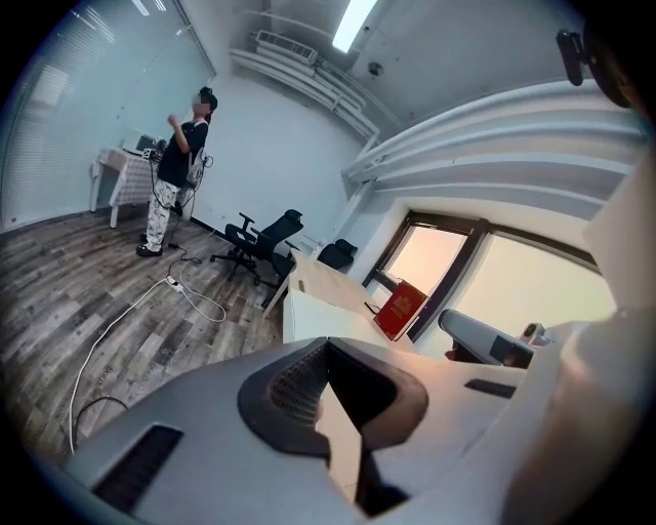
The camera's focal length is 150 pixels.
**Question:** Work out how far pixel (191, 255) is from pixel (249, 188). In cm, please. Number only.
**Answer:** 137

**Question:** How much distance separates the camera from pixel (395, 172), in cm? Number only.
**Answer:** 168

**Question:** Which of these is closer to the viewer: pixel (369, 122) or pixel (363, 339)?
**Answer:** pixel (363, 339)

